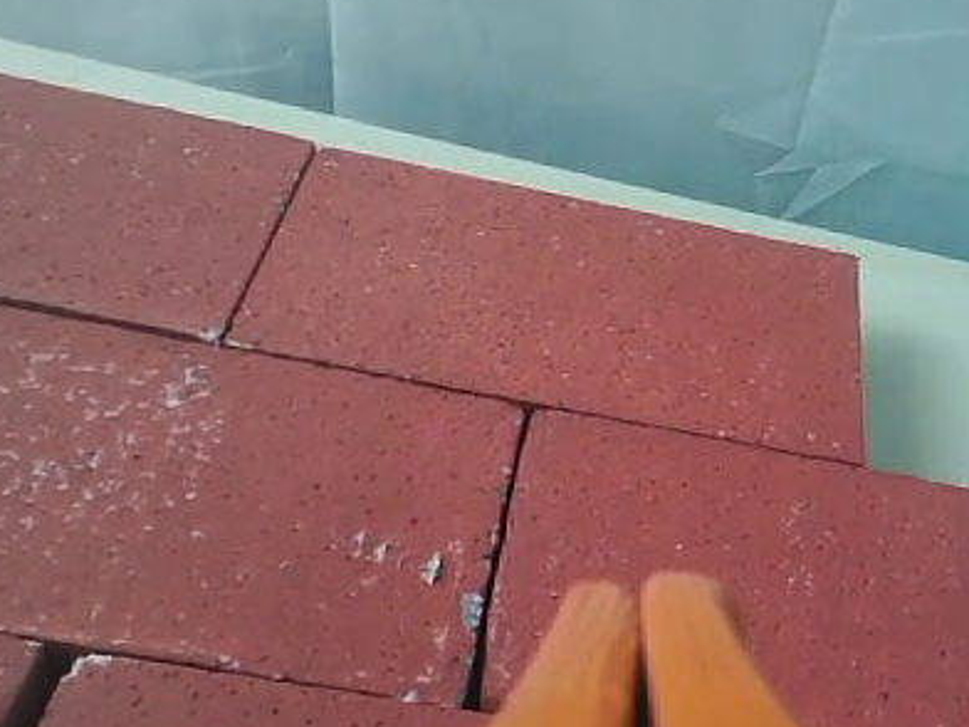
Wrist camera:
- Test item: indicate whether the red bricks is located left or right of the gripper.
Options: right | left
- left
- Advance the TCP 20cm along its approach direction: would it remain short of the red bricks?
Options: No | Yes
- Yes
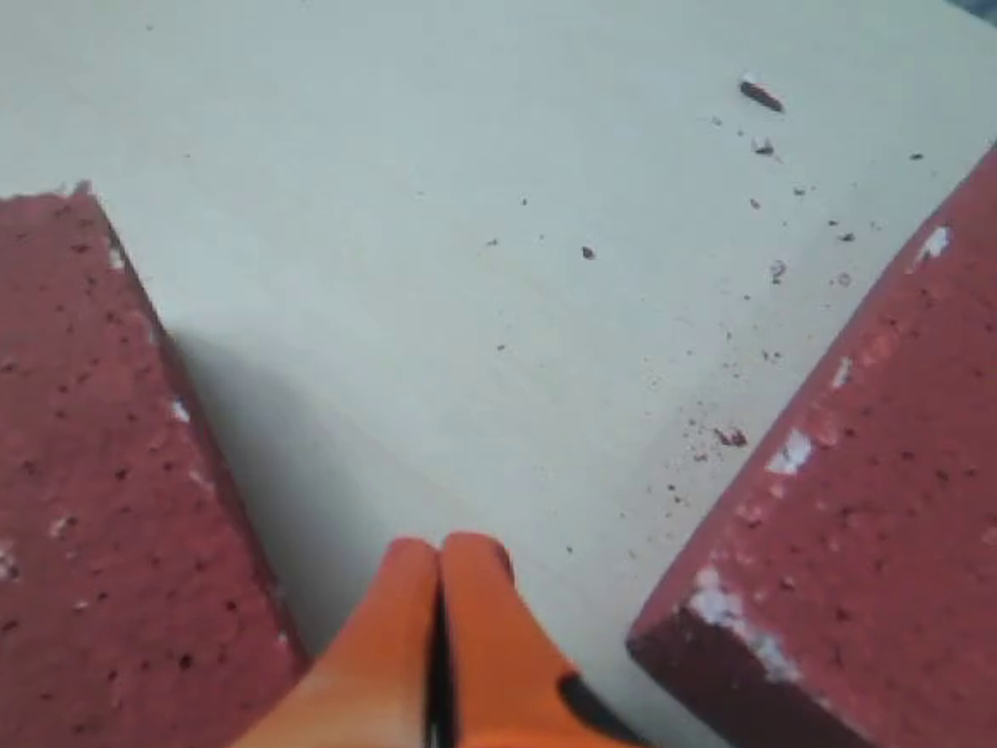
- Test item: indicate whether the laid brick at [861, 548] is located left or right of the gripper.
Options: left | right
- right
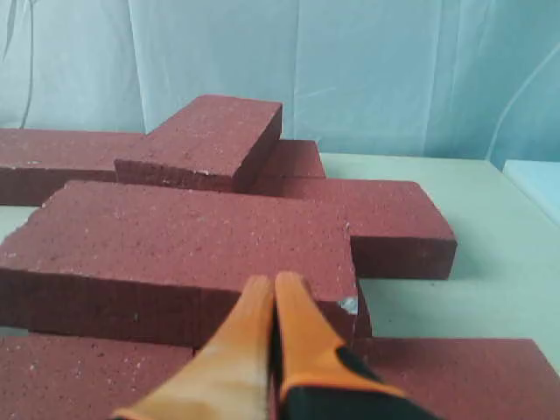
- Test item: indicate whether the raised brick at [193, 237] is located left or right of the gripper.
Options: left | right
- left
